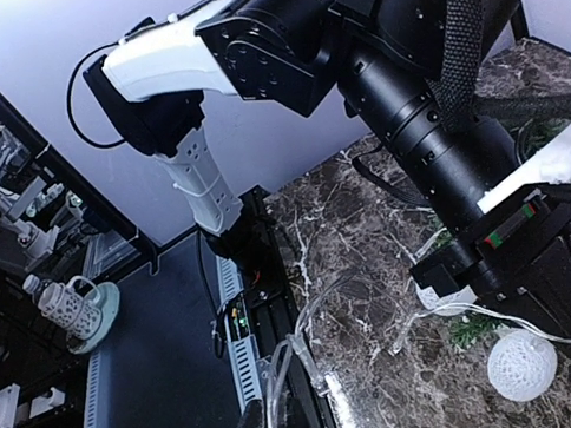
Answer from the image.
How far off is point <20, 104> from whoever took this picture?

0.64 m.

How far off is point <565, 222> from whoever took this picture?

0.14 m.

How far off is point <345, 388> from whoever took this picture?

0.49 m.

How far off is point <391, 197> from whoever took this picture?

0.66 m.

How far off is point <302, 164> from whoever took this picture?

0.87 m.

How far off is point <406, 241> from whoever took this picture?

0.59 m.

